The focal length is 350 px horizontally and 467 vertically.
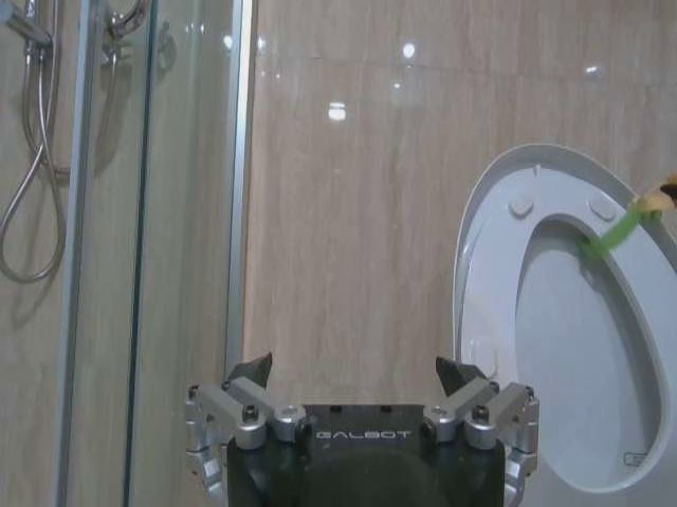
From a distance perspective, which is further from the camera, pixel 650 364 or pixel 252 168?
pixel 252 168

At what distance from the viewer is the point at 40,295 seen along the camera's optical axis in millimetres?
799

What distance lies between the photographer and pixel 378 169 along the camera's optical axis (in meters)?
0.85

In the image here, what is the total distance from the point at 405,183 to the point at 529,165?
11.59 inches

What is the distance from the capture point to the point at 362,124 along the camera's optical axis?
85.6 centimetres

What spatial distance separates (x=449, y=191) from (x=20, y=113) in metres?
1.03

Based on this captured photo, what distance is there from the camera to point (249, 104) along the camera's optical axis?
2.686 ft

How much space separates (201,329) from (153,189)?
0.27 meters

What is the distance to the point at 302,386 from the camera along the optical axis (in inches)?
32.16

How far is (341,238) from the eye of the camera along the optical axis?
84.6cm

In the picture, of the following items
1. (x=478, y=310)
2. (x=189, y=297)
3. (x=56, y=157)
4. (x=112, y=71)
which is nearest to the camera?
(x=112, y=71)

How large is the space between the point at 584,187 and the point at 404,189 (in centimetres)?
37.6

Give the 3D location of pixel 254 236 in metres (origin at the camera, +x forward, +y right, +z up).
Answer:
(0.844, -0.212, 0.039)

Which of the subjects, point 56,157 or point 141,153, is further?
point 56,157

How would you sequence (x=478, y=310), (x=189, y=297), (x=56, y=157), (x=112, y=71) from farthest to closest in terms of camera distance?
(x=56, y=157) → (x=189, y=297) → (x=478, y=310) → (x=112, y=71)

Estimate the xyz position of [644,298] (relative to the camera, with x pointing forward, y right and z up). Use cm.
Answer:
(51.3, 46.1, -4.7)

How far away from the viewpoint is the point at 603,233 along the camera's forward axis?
557 mm

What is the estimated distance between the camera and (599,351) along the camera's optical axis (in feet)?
1.82

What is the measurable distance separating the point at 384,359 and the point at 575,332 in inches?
15.73

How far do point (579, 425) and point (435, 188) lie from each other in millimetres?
480

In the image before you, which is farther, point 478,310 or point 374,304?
point 374,304

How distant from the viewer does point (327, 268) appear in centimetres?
84.1

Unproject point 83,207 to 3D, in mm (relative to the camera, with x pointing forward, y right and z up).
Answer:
(389, -293, 42)
